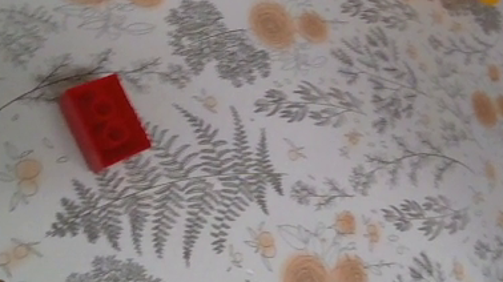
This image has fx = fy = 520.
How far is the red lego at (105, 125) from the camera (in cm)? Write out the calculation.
Actual size ~ 4.8 cm
Opposite edges: (84, 82), (122, 160)
Size in pixels = sqrt((122 - 84)**2 + (160 - 82)**2) = 87 px
Distance from the camera = focal length * actual size / size in pixels = 520 * 4.8 / 87 = 28.7 cm
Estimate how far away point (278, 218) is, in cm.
35.8
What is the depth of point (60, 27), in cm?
31.5
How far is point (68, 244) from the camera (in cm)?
28.0
